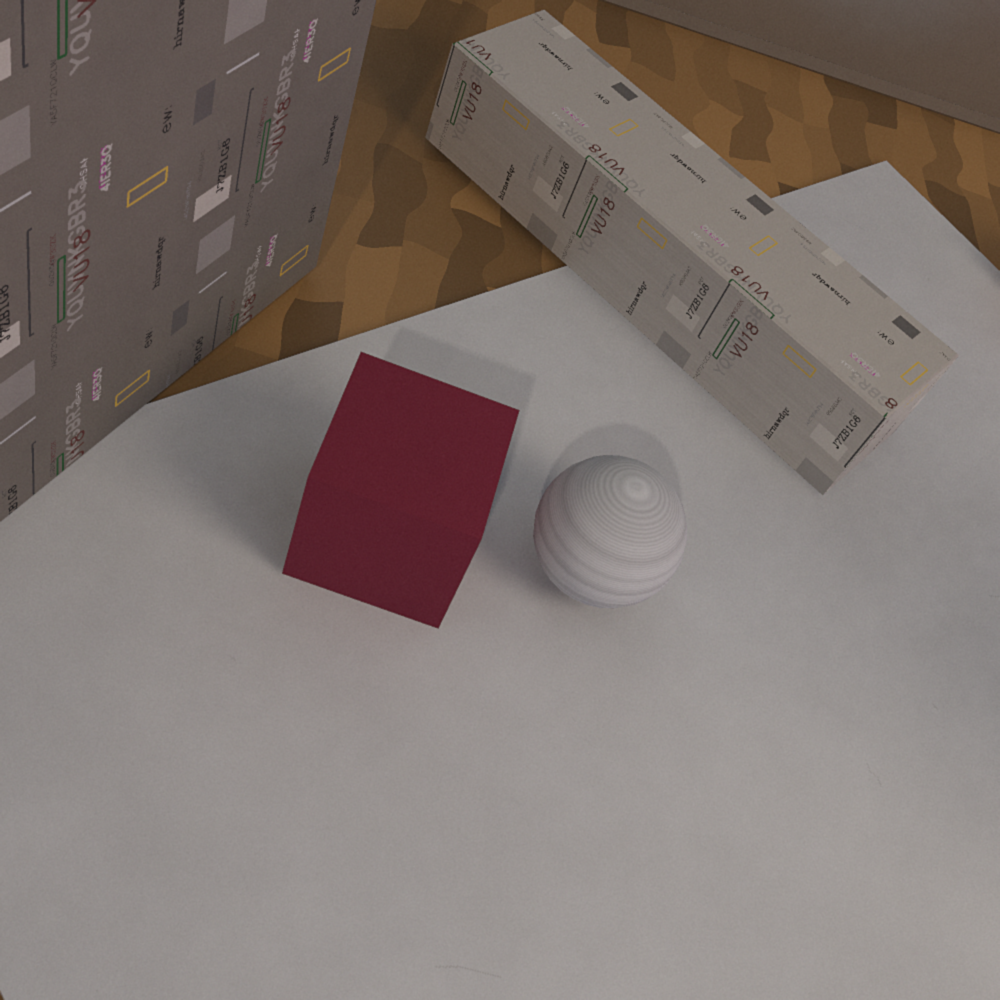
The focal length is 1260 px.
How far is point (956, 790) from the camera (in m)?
0.361
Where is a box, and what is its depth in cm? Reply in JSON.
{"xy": [685, 246], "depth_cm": 40.3}
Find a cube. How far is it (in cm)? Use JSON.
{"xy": [400, 491], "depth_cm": 31.1}
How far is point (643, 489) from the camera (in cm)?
33.6
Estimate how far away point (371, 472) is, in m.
0.312
